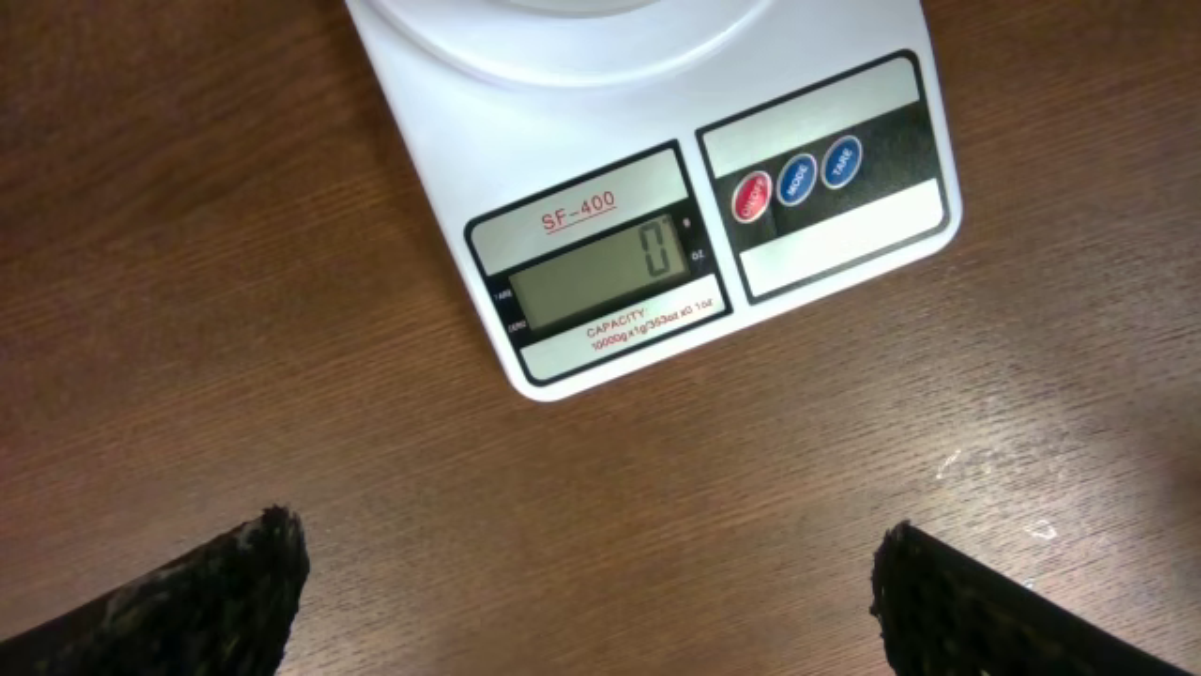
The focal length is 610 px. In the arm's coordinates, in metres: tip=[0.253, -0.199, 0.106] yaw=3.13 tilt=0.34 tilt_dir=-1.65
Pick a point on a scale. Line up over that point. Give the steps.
Scale: pixel (682, 151)
Spot straight below the gripper: (590, 399)
Gap right in the image ≈ 0.026 m
Gap up in the image ≈ 0.079 m
Image right, in the arm's axes = (cos(yaw), sin(yaw)) = (cos(3.13), sin(3.13)) = (-1.000, 0.012)
Image up, in the arm's axes = (-sin(yaw), cos(yaw)) = (-0.012, -1.000)
Move = gap right * image right + gap up * image up = 0.026 * (-1.000, 0.012) + 0.079 * (-0.012, -1.000) = (-0.027, -0.079) m
Target = tip + move = (0.253, -0.199) + (-0.027, -0.079) = (0.226, -0.278) m
Length of the move = sqrt((-0.027)^2 + (-0.079)^2) = 0.083 m
Lined up to begin with (within 0.02 m)? 0.083 >= 0.02, so no
